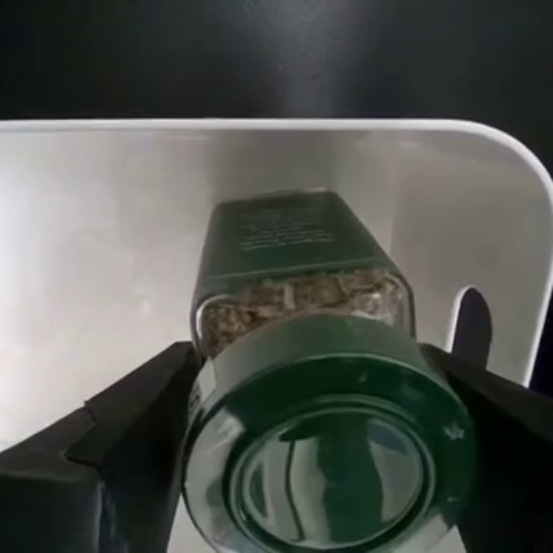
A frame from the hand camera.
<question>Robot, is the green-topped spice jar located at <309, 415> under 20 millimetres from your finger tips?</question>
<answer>No.</answer>
